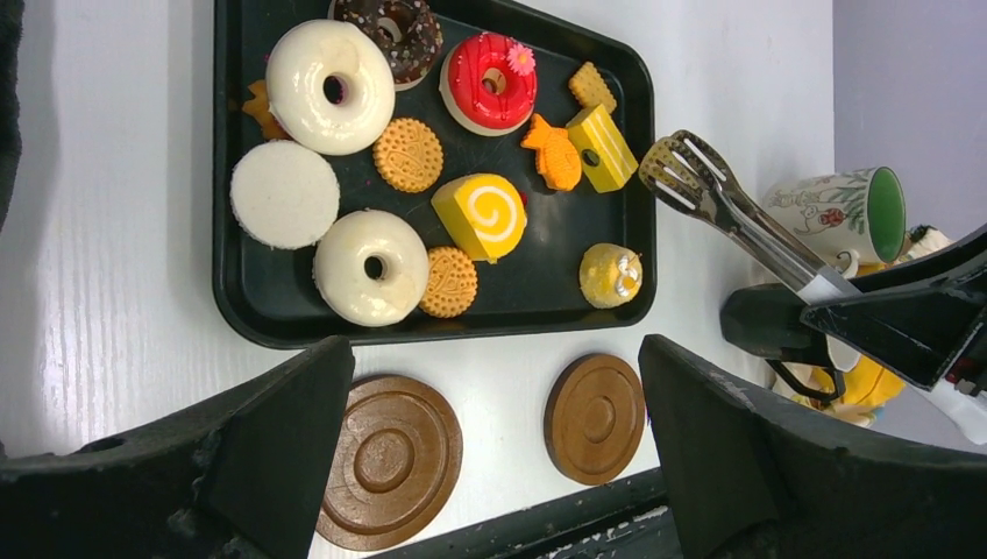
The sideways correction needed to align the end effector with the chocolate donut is 0.06 m left.
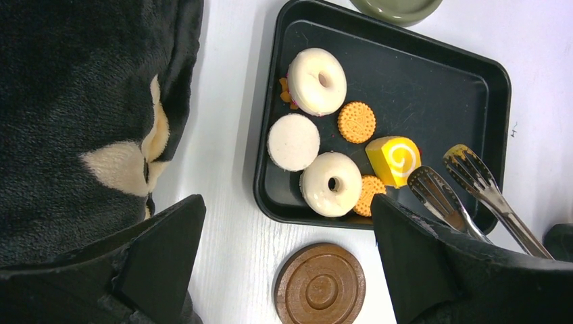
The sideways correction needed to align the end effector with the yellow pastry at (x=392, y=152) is 0.12 m right.
